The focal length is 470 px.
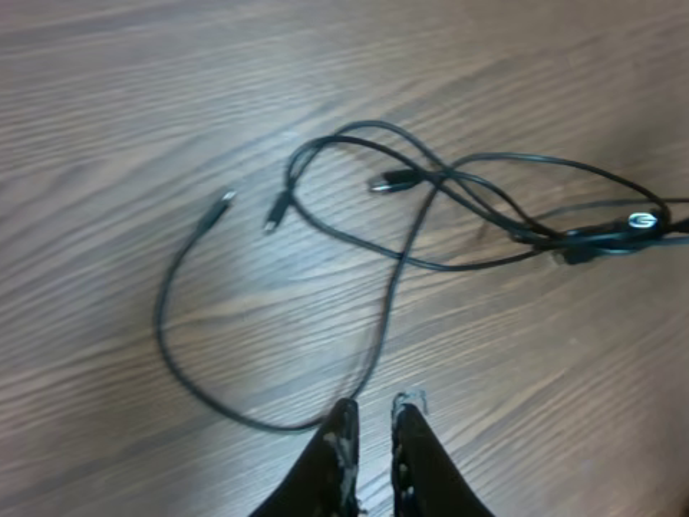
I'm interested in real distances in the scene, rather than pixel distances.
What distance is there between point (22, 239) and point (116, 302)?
7.0cm

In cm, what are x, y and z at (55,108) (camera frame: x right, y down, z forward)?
(-19.1, -10.0, 32.3)

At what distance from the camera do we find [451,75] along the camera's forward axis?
0.385 meters

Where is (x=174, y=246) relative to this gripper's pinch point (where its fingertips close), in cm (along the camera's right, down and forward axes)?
(-12.6, -4.2, 24.5)

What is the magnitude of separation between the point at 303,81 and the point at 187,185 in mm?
117

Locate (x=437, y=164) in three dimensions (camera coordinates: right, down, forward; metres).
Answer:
(0.077, -0.078, 0.382)

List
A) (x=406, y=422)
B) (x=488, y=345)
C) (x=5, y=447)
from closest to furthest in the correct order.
(x=406, y=422) < (x=5, y=447) < (x=488, y=345)

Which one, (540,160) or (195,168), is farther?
(540,160)

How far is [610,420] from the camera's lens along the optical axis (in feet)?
1.392

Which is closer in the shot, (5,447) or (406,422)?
(406,422)

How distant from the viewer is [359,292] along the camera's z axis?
369 millimetres

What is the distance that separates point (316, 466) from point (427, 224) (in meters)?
0.328

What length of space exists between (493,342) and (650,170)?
0.775 feet

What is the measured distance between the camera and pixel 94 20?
0.328 meters

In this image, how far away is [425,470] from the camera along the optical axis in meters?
0.064

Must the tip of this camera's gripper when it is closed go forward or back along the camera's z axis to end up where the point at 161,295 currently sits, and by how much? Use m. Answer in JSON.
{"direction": "forward", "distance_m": 0.243}

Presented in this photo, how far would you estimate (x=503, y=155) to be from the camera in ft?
1.297

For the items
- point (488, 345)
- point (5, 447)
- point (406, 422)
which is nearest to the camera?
point (406, 422)

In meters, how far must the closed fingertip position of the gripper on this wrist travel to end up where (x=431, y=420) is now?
0.314

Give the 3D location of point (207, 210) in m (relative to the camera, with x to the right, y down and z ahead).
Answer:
(-0.098, -0.035, 0.344)

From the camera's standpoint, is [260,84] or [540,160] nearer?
[260,84]

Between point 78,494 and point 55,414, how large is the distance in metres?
0.058

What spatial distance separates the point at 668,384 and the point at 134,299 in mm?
491

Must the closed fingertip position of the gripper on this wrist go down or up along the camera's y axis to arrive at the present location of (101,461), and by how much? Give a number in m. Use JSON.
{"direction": "down", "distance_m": 0.106}

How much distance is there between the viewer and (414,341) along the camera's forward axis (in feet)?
1.246

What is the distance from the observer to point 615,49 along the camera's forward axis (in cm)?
42.1

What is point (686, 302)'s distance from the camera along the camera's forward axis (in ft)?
1.455
